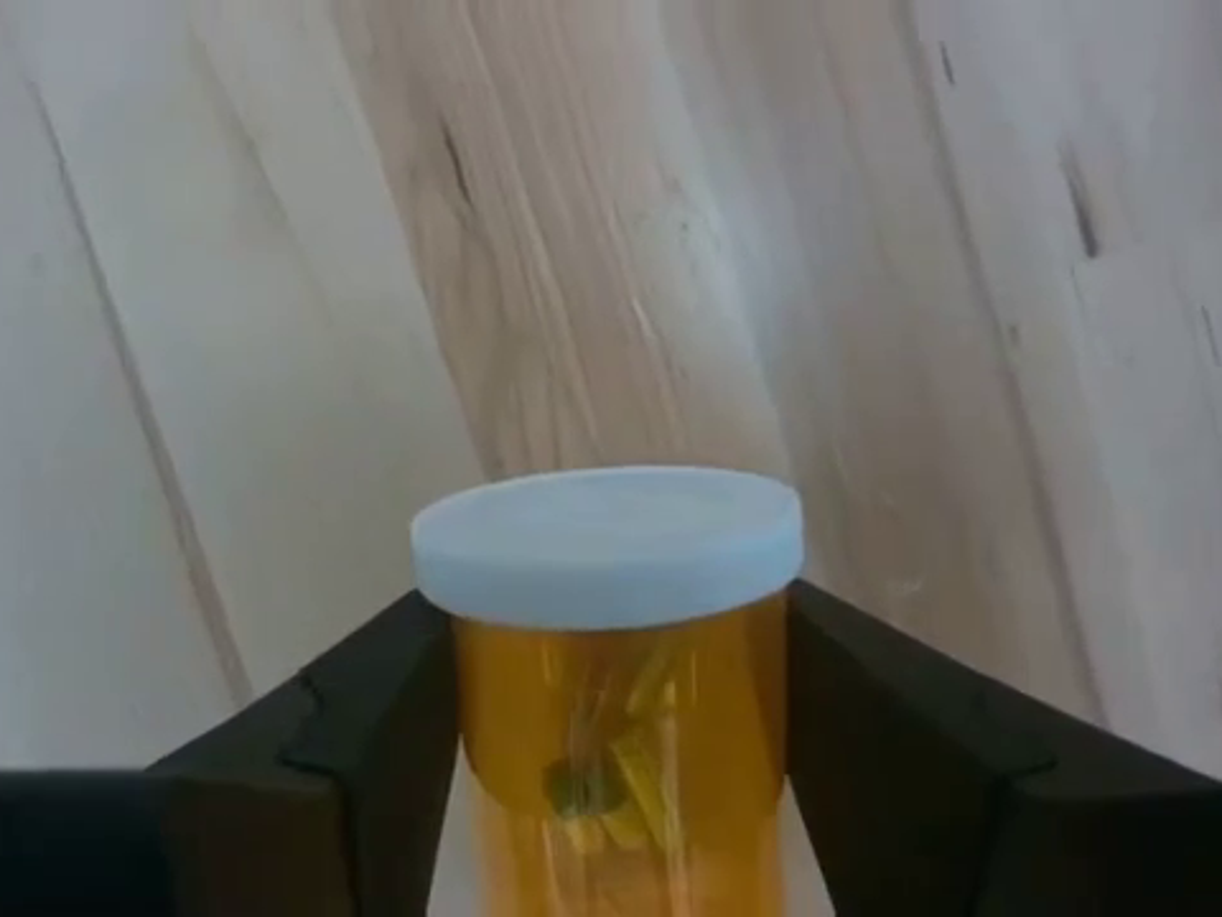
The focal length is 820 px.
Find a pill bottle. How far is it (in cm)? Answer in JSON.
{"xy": [609, 574], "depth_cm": 7.6}
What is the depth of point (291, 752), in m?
0.060
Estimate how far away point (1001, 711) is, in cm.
6.6
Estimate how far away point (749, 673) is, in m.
0.083
